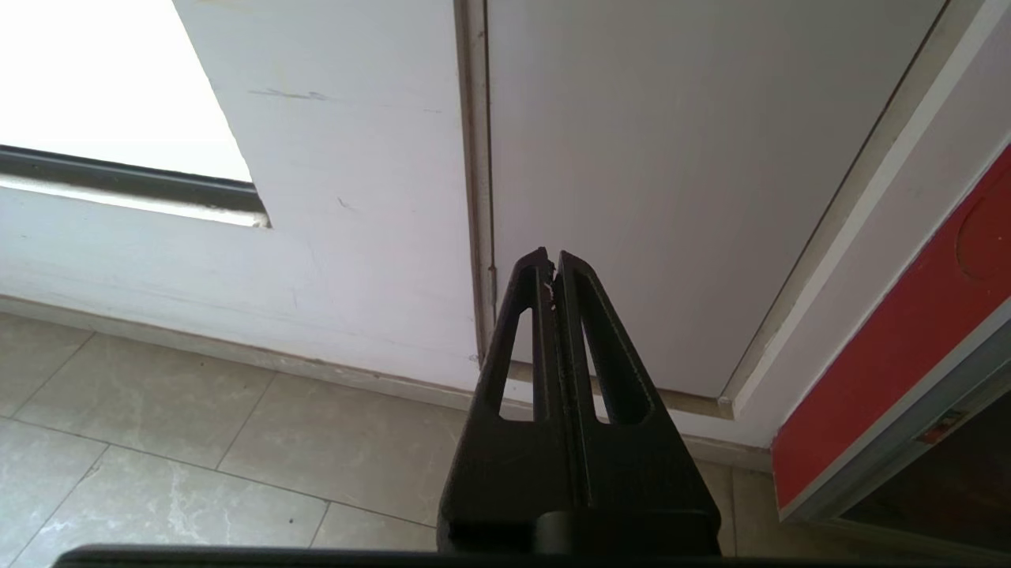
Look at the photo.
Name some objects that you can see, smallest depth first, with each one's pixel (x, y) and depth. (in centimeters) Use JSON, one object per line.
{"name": "white door panel", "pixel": [690, 153], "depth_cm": 70.2}
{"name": "window", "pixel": [114, 96], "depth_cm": 90.5}

